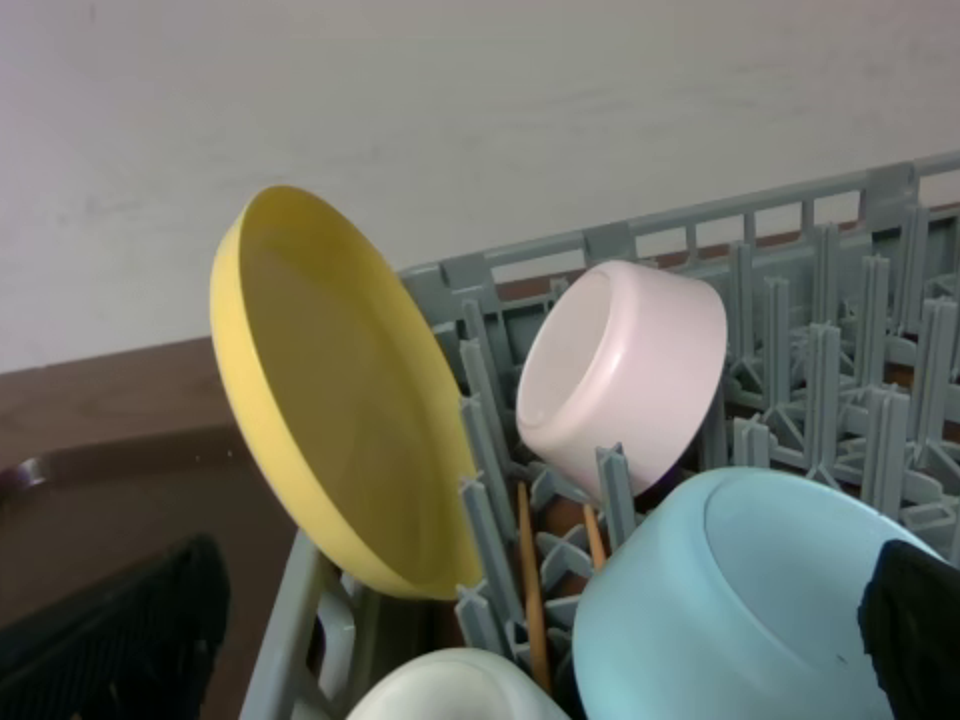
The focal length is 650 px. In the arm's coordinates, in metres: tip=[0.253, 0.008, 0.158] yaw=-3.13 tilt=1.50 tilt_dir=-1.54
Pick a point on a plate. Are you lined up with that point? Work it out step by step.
Plate: at (337, 403)
Where the gripper would land if it went straight down: below the picture
Gap right in the picture ≈ -0.097 m
Gap up in the picture ≈ 0.158 m
Picture right, in the arm's axes = (cos(yaw), sin(yaw)) = (cos(-3.13), sin(-3.13)) = (-1.000, -0.012)
Picture up, in the arm's axes = (-sin(yaw), cos(yaw)) = (0.012, -1.000)
Move = gap right × picture right + gap up × picture up = -0.097 × (-1.000, -0.012) + 0.158 × (0.012, -1.000) = (0.099, -0.157) m
New position = tip + move = (0.253, 0.008) + (0.099, -0.157) = (0.352, -0.149) m
Length of the move = √(0.099² + (-0.157)²) = 0.186 m
Lined up (within 0.02 m)? 0.186 ≥ 0.02, so no
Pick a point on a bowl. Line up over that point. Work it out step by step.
Bowl: at (627, 371)
Where the gripper would land if it went straight down: below the picture
Gap right in the picture ≈ 0.021 m
Gap up in the picture ≈ 0.164 m
Picture right, in the arm's axes = (cos(yaw), sin(yaw)) = (cos(-3.13), sin(-3.13)) = (-1.000, -0.012)
Picture up, in the arm's axes = (-sin(yaw), cos(yaw)) = (0.012, -1.000)
Move = gap right × picture right + gap up × picture up = 0.021 × (-1.000, -0.012) + 0.164 × (0.012, -1.000) = (-0.019, -0.164) m
New position = tip + move = (0.253, 0.008) + (-0.019, -0.164) = (0.234, -0.156) m
Length of the move = √((-0.019)² + (-0.164)²) = 0.165 m
Already lined up (within 0.02 m)? 0.165 ≥ 0.02, so no
